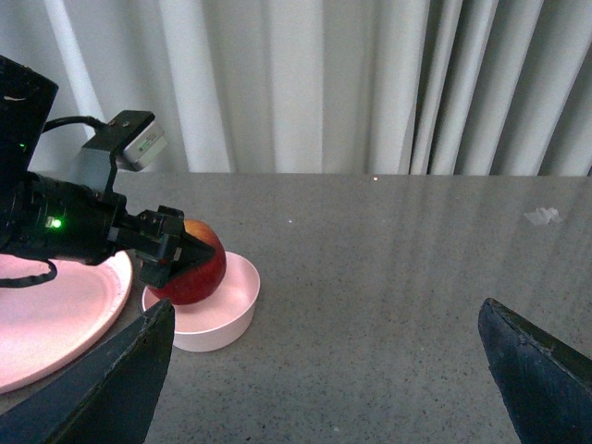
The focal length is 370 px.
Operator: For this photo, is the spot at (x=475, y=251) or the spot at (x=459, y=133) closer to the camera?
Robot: The spot at (x=475, y=251)
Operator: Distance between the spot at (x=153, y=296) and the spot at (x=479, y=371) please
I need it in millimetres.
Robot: 336 mm
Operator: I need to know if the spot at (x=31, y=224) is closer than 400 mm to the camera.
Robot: Yes
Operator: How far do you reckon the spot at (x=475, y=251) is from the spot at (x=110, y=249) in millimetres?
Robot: 456 mm
